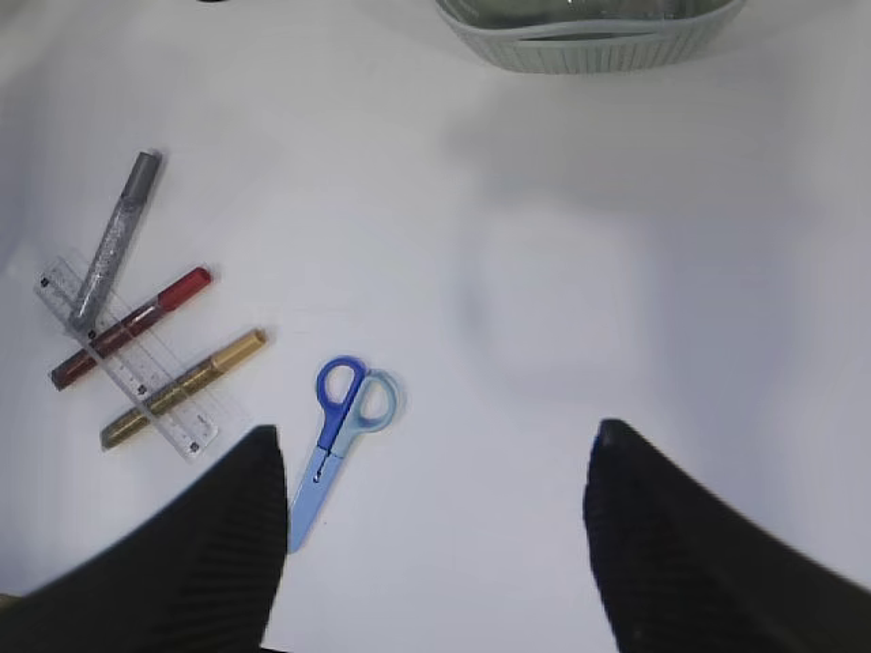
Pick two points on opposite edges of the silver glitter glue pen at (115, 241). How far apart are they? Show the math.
Actual span: about 12.8 cm
Edges: (77, 331), (155, 151)
Span in the image = sqrt((155 - 77)^2 + (331 - 151)^2) = 196 px
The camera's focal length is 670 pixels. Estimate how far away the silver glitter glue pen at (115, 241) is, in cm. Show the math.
Distance from the camera = focal length * actual span / span in the image = 670 * 12.8 / 196 = 43.8 cm
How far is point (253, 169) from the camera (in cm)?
42.5
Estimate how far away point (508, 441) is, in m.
0.382
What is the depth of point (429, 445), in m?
0.393
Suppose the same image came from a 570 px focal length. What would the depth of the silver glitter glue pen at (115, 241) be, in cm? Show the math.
Distance from the camera = focal length * actual span / span in the image = 570 * 12.8 / 196 = 37.2 cm
